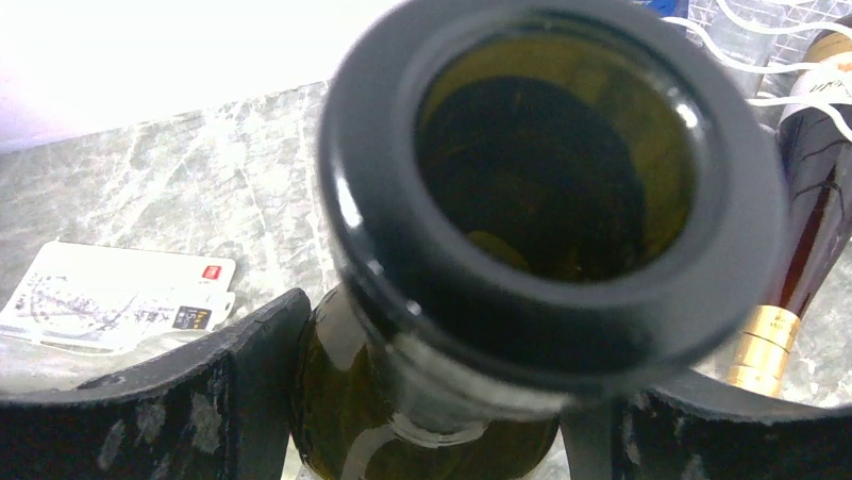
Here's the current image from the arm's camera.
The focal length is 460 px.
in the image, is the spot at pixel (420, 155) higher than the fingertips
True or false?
True.
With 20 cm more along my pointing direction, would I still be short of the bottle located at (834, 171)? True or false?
false
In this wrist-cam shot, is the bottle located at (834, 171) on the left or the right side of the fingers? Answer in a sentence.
It's right for the bottle located at (834, 171).
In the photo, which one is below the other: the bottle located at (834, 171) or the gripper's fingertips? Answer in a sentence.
The gripper's fingertips appear below the bottle located at (834, 171) in the photo.
